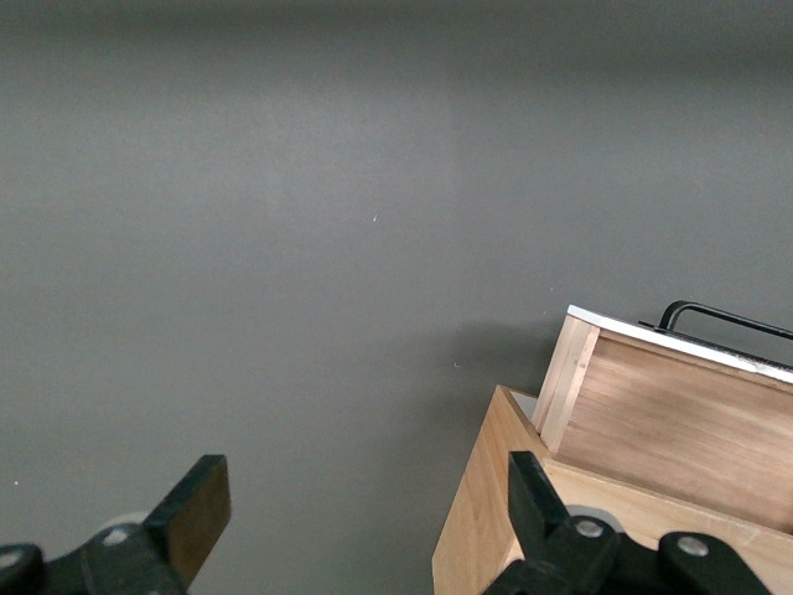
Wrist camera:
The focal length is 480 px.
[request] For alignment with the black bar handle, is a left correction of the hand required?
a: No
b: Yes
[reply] a
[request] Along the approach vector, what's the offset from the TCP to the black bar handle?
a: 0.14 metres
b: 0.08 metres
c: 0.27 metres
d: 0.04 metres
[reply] c
